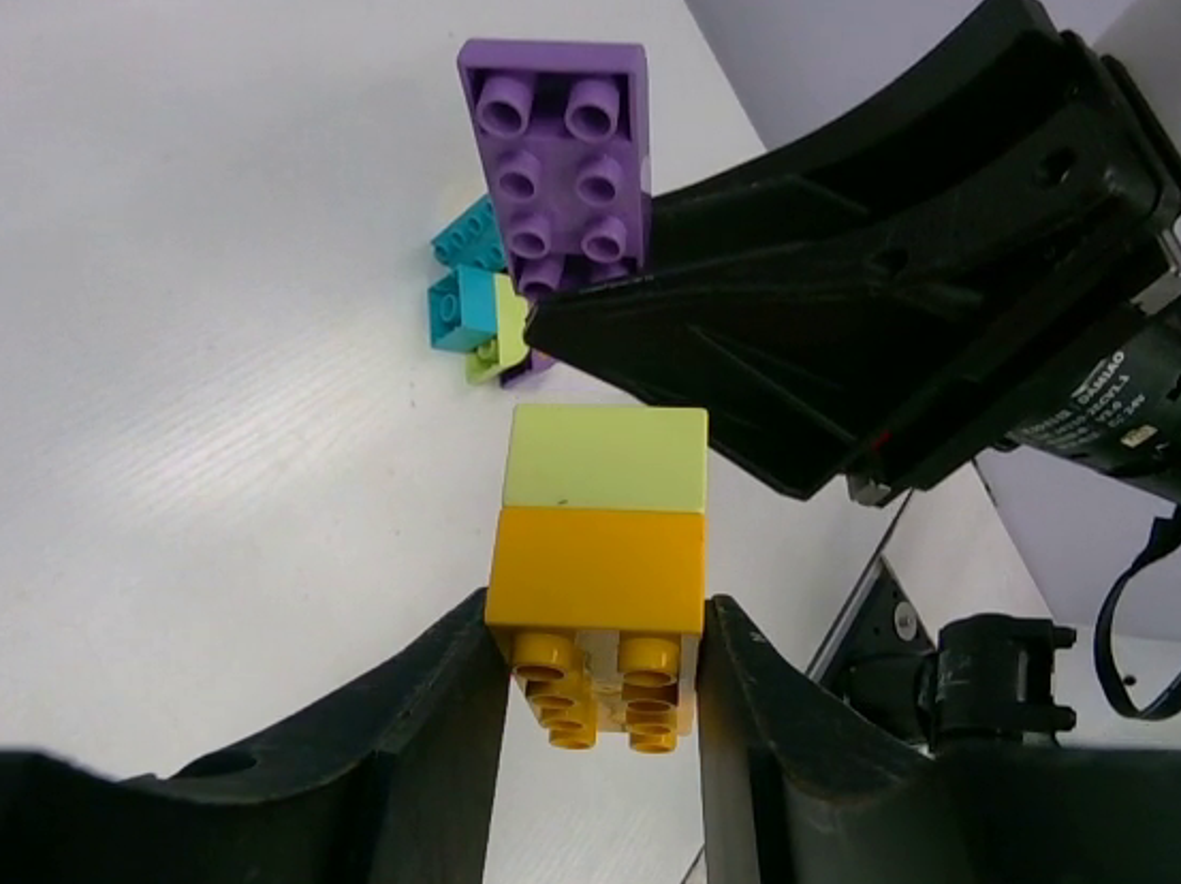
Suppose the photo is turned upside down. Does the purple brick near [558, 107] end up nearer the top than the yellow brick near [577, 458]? no
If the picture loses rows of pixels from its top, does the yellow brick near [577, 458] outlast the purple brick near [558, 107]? yes
